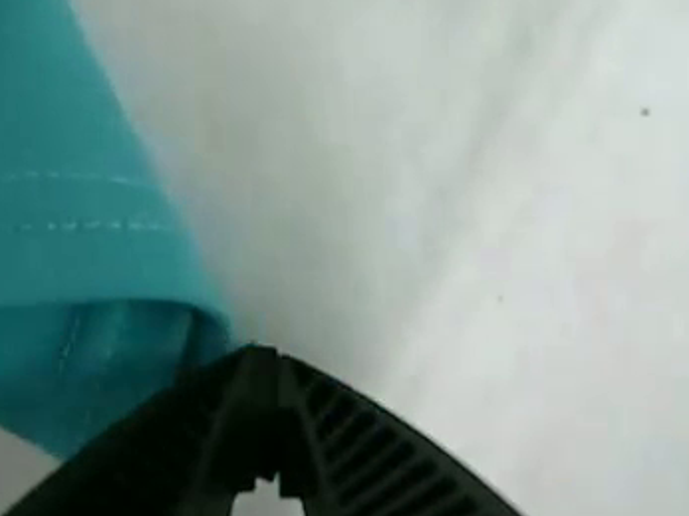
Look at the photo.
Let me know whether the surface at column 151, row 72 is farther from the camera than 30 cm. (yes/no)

No.

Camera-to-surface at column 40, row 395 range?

12.5 cm.

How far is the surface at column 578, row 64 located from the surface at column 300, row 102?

3.7 cm.

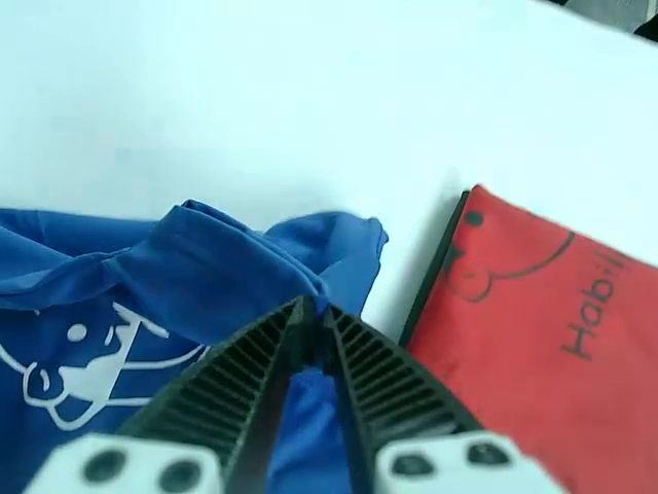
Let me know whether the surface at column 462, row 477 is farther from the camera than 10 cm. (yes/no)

No.

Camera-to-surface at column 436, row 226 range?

28.4 cm.

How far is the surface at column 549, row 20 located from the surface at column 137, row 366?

33.2 cm.

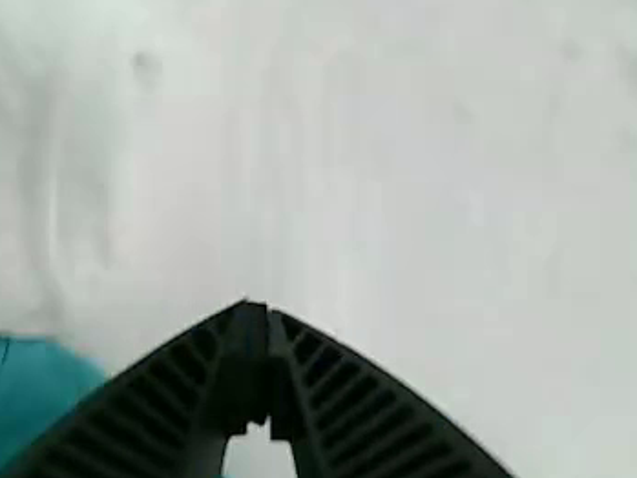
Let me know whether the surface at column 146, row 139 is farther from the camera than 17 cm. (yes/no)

Yes.

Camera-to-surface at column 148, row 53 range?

25.8 cm.

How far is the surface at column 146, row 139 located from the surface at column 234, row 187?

3.2 cm.

